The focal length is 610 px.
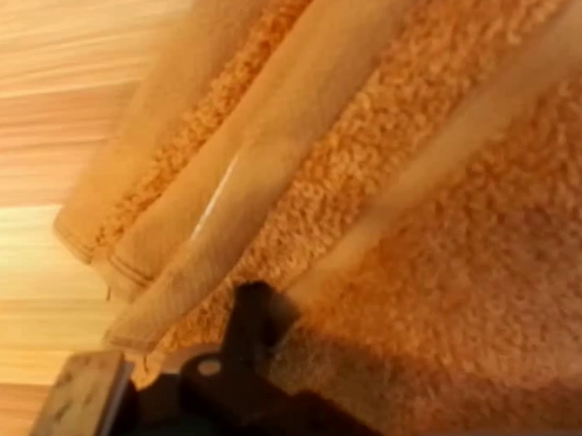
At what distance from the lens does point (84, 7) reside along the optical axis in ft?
0.503

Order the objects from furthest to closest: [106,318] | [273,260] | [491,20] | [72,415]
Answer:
[106,318] → [273,260] → [491,20] → [72,415]

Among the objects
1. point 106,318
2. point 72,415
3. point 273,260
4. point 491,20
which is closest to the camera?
point 72,415

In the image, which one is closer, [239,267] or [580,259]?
[580,259]

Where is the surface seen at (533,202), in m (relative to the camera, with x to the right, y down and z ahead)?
(0.053, -0.003, 0.129)

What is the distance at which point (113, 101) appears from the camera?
15.9 centimetres

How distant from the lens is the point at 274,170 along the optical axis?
143 mm

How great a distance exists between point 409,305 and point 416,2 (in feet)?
0.226

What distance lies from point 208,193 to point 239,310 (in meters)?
0.031

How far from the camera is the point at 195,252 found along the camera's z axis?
154 mm

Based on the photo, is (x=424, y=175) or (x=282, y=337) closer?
(x=424, y=175)

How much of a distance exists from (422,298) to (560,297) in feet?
0.102

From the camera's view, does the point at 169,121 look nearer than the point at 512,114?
No

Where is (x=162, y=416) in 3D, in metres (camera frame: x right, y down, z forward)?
(-0.023, 0.036, 0.110)

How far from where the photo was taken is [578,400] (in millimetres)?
138

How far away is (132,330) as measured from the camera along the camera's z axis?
0.545 ft

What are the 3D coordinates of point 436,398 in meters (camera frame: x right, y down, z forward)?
(0.036, 0.045, 0.148)

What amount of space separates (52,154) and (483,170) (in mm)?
114

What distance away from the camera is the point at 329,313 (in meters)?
0.152

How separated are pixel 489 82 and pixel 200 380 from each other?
8.3cm

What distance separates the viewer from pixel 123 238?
0.162 metres

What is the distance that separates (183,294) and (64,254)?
4.4 centimetres

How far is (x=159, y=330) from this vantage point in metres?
0.164
